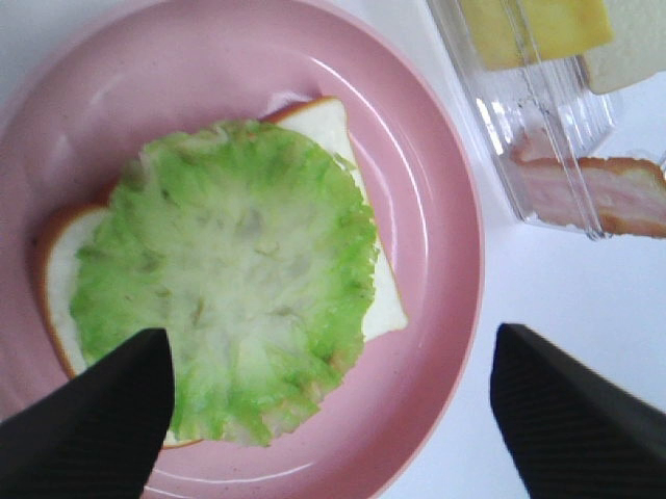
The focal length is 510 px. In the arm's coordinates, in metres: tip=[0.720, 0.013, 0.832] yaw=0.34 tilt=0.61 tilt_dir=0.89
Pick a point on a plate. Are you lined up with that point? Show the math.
Plate: at (160, 68)
Where the gripper would land if lowered vertically: (220, 303)
Offset right in the picture ≈ -0.016 m
Offset up in the picture ≈ 0.084 m
Picture right, in the arm's axes = (cos(yaw), sin(yaw)) = (cos(0.34), sin(0.34)) = (0.943, 0.333)
Picture up, in the arm's axes = (-sin(yaw), cos(yaw)) = (-0.333, 0.943)
Move = offset right × picture right + offset up × picture up = -0.016 × (0.943, 0.333) + 0.084 × (-0.333, 0.943) = (-0.043, 0.074) m
Target = tip + move = (0.720, 0.013) + (-0.043, 0.074) = (0.677, 0.087) m
Distance to move = √((-0.043)² + 0.074²) = 0.086 m
Lined up (within 0.02 m)? 0.086 ≥ 0.02, so no
